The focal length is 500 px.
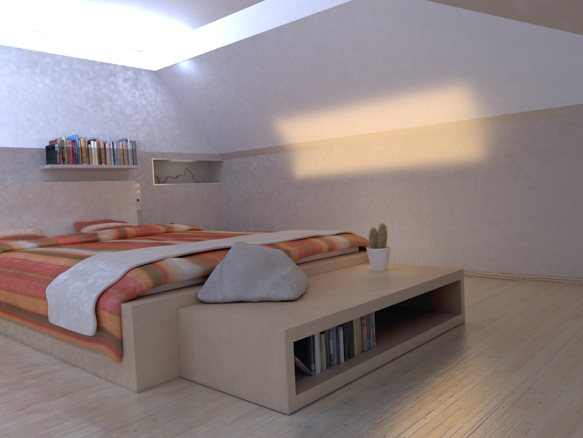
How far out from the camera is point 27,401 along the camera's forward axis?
2.02m

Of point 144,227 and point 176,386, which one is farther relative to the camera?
point 144,227

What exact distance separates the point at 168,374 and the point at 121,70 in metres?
4.04

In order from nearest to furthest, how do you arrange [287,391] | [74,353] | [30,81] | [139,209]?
[287,391], [74,353], [30,81], [139,209]

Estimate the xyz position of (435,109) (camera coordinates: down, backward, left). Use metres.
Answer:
(-0.91, -4.21, -1.20)

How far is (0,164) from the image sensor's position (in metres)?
4.44

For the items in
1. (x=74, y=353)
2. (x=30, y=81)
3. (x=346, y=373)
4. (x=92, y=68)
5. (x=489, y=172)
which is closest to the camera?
(x=346, y=373)

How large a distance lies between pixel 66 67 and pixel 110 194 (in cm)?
128

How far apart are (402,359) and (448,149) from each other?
8.28 feet

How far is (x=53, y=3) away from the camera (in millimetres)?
4026

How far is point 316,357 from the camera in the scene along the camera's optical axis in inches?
79.1

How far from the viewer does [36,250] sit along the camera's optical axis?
11.0 ft

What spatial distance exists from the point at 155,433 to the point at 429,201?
3378 mm

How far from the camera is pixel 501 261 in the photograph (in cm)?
410

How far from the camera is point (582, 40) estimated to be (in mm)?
3254

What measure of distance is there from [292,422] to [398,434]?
1.18 feet

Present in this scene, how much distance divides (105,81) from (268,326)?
421 cm

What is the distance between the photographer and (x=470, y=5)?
3.42m

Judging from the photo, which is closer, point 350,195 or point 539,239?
point 539,239

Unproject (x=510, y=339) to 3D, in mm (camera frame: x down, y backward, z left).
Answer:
(600, -2529, -1099)

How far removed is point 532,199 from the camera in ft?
12.8

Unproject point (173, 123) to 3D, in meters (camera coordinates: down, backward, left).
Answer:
(-1.09, -5.77, 1.35)

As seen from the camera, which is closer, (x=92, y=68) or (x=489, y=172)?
(x=489, y=172)
